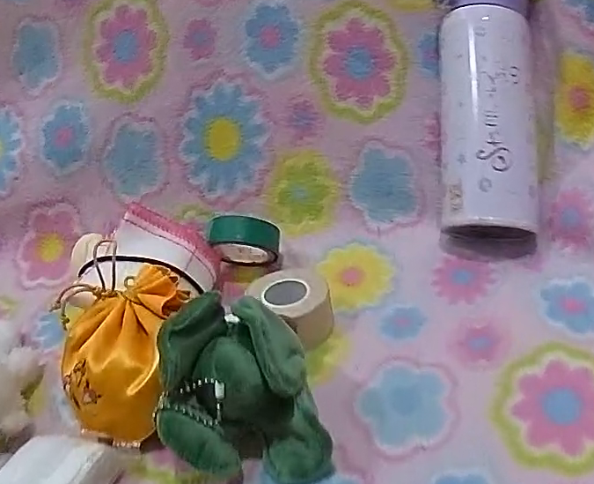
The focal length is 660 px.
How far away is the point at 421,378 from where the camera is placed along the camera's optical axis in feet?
1.058

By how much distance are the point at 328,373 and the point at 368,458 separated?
64mm

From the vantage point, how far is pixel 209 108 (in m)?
0.450

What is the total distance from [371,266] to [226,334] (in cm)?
15.5

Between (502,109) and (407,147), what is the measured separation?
0.076 meters

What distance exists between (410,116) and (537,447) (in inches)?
9.62

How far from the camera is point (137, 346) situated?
0.305 metres

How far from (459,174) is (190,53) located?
0.658 feet

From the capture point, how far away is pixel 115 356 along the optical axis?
0.984ft

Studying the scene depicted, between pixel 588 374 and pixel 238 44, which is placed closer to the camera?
pixel 588 374

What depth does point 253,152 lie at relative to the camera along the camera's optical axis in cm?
45.2

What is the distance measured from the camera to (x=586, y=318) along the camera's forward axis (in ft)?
1.100

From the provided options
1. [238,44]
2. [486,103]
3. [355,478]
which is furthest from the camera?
[238,44]

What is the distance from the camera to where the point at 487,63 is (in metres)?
0.393

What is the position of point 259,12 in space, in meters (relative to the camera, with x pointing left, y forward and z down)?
(0.024, 0.434, -0.158)

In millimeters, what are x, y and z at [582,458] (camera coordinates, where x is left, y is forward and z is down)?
(-126, 256, 90)

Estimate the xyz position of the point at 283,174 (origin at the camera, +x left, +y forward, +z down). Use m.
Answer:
(0.009, 0.450, -0.046)

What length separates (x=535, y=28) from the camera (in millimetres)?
414

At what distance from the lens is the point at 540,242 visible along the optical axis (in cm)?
39.9

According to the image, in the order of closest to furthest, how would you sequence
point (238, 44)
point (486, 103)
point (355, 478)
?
point (355, 478)
point (486, 103)
point (238, 44)

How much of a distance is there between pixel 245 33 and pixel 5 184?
0.694 feet

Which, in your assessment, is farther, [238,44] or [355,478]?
[238,44]

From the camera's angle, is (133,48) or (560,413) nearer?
(560,413)
